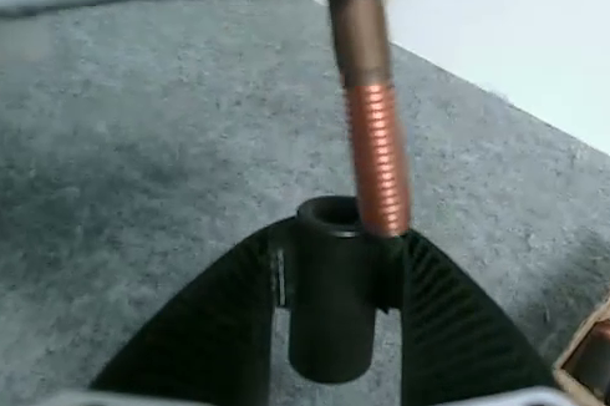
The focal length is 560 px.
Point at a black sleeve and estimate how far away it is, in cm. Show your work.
Location: (329, 287)
Edges: (331, 195), (347, 383)
Apparent span = sqrt((347 - 331)**2 + (383 - 195)**2) = 189 px
True span ~ 4.1 cm
Depth = focal length * true span / apparent span = 560 * 4.1 / 189 = 12.1 cm
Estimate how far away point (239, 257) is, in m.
0.11
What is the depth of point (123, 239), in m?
0.26
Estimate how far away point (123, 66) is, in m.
0.39
